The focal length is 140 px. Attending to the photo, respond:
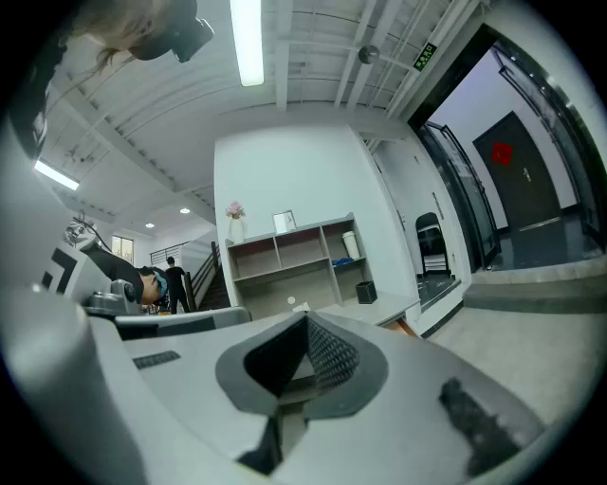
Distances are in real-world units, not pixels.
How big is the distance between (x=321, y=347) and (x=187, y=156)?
2437 mm

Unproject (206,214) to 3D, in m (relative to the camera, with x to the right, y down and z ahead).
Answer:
(-2.294, -0.643, 2.827)

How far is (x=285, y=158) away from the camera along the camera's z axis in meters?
1.13

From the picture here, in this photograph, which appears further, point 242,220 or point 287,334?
point 242,220

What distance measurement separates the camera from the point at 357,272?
3.362 ft

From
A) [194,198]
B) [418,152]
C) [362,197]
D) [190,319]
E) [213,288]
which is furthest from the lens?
[213,288]

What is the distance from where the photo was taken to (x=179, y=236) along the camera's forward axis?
10.440 feet

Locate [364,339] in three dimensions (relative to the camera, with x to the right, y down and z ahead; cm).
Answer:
(3.0, 5.0, 6.3)

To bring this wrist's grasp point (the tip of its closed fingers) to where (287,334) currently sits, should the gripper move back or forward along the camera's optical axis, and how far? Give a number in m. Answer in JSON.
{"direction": "back", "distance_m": 0.018}

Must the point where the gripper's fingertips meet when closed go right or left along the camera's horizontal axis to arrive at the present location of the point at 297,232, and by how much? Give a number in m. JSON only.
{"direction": "left", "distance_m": 0.057}

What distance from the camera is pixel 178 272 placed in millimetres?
2730

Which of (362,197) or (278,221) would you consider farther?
(362,197)

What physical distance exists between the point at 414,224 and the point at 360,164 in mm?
1549

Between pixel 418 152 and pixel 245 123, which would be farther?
pixel 418 152

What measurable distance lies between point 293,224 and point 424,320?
147.9 cm

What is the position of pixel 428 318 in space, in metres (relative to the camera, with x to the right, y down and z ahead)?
(1.163, 0.733, 1.029)

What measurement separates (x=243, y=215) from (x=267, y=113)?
1.27m

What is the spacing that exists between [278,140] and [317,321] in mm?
1494

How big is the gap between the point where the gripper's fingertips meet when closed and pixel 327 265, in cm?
86.2

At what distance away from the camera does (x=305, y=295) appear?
955 millimetres

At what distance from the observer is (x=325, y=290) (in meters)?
0.98

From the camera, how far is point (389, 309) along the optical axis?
61.2cm

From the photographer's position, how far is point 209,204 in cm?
278.7

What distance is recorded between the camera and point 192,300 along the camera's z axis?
3051mm

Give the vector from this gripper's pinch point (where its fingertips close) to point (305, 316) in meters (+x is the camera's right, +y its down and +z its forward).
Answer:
(0.006, 0.006, 0.000)

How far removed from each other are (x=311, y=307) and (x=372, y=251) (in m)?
0.63

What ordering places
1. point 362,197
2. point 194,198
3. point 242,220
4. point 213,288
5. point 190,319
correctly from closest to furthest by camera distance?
1. point 190,319
2. point 242,220
3. point 362,197
4. point 194,198
5. point 213,288
